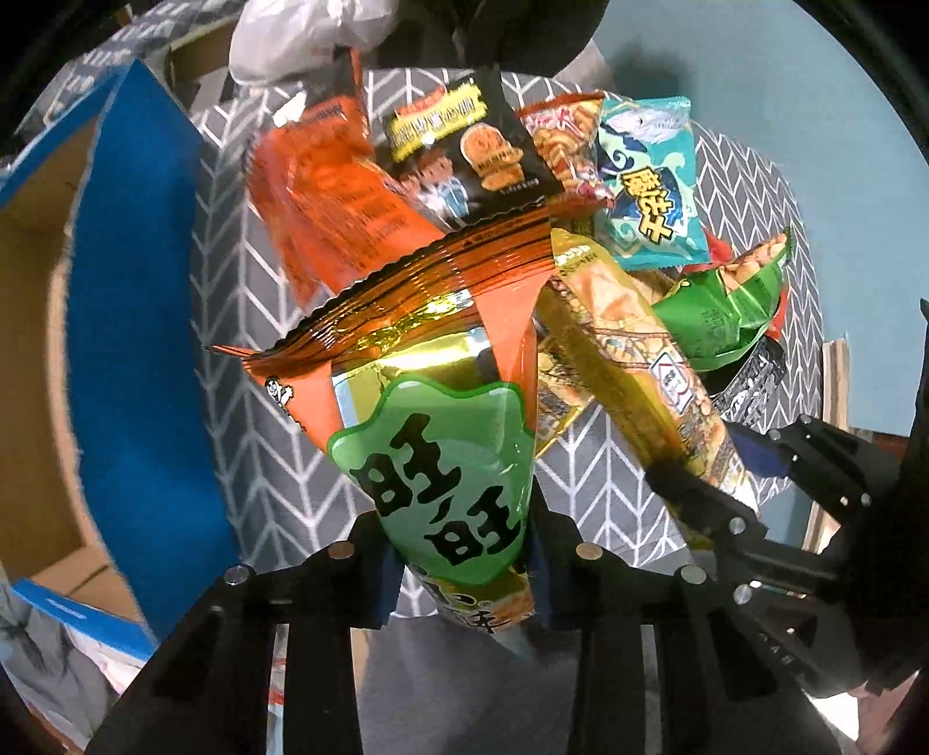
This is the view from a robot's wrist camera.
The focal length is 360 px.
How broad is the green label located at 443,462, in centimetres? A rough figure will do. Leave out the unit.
4
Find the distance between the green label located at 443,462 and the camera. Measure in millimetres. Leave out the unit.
76
